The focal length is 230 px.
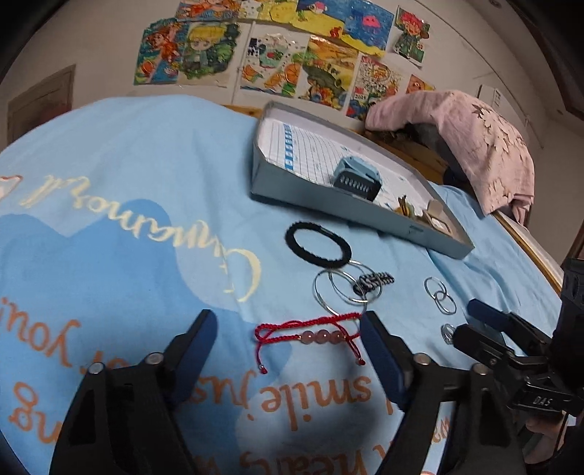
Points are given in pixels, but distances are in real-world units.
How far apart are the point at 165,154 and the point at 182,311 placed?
14.1 cm

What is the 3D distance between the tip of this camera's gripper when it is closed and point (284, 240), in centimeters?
6.6

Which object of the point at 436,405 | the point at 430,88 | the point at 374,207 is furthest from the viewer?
the point at 430,88

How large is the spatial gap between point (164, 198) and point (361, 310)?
16.3cm

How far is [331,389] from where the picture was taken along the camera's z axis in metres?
0.098

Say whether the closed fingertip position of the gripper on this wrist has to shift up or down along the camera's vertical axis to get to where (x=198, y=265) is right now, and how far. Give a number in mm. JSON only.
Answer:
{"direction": "up", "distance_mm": 28}

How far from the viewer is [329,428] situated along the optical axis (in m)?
0.080

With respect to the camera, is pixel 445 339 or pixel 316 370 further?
pixel 445 339

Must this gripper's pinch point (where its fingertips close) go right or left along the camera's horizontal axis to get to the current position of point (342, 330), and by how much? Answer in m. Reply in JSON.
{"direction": "right", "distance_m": 0.033}

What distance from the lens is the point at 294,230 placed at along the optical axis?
188 mm

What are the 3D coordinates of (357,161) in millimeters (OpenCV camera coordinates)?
(77, -105, 232)

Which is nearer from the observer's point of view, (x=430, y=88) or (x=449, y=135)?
(x=449, y=135)

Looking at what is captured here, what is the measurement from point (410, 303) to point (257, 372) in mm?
141

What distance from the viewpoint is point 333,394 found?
9.6 centimetres

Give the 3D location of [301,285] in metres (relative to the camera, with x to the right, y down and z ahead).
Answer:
(0.008, 0.021, 0.151)

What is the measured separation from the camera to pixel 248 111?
86.5 centimetres

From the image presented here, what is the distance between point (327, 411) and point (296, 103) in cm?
113.5

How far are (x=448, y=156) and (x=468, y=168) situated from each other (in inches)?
4.44

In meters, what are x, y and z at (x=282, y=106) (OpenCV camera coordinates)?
(-0.011, -0.257, 0.330)

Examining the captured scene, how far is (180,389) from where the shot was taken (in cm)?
6.1

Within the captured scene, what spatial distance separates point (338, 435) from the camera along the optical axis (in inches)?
3.05

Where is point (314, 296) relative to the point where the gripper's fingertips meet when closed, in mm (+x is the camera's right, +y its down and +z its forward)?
(17, -7, 17)

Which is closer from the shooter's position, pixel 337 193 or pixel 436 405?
pixel 436 405

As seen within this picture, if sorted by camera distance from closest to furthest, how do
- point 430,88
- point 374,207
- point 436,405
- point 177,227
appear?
point 436,405 → point 177,227 → point 374,207 → point 430,88

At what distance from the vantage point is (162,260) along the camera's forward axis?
113 mm

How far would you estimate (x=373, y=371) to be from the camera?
109 mm

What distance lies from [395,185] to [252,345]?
364 mm
